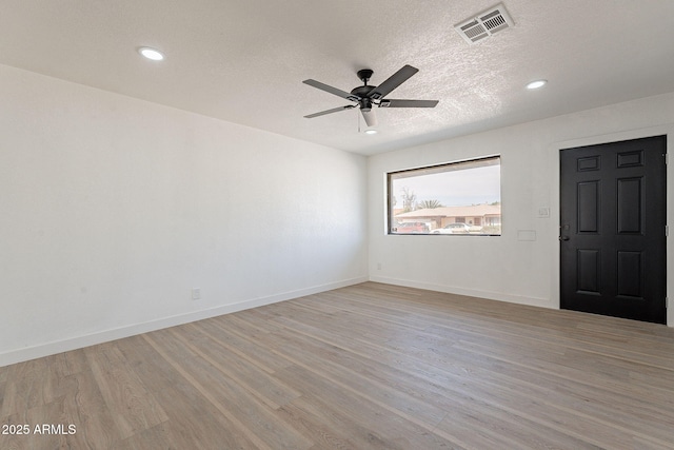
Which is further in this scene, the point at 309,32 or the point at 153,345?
the point at 153,345

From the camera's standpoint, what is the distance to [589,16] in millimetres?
1998

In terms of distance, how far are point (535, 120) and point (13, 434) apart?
590 centimetres

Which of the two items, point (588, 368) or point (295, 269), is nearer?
point (588, 368)

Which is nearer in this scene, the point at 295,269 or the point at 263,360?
the point at 263,360

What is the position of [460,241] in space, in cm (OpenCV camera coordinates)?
(207, 28, 491)

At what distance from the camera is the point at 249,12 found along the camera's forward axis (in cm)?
196

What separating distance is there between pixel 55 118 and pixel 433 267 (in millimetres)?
5322

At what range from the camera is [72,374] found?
7.79 feet

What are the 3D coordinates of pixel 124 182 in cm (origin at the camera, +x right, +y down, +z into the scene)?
(-231, -46, 320)

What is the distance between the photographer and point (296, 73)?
8.93ft

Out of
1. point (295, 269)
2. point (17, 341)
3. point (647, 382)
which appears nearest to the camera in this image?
point (647, 382)

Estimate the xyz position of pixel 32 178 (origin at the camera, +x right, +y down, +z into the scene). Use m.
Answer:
(-2.80, -0.43, 2.70)

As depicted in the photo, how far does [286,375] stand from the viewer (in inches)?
91.3

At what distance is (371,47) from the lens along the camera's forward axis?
234 cm

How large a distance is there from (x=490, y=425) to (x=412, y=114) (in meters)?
3.26

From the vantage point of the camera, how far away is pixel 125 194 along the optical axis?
3.20m

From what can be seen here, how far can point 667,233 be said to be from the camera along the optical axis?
330 cm

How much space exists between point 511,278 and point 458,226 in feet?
3.78

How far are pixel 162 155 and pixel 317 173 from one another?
2.42m

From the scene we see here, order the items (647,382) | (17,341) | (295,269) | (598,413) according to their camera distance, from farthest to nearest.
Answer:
1. (295,269)
2. (17,341)
3. (647,382)
4. (598,413)

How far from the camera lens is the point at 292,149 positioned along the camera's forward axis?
4773mm

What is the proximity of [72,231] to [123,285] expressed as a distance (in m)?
0.72
